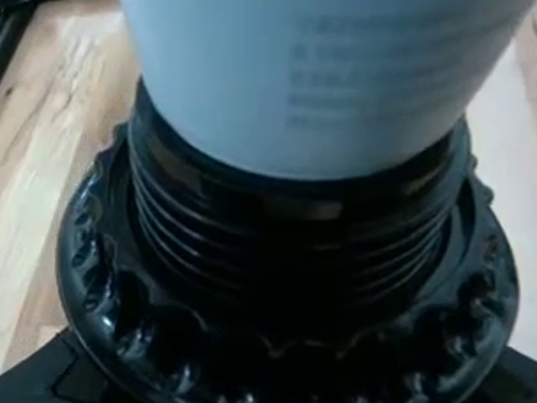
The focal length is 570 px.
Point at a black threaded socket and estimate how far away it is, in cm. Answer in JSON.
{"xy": [288, 273], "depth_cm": 6.3}
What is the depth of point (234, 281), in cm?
6.5
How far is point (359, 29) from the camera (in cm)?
4.8
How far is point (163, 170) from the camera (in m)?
0.06
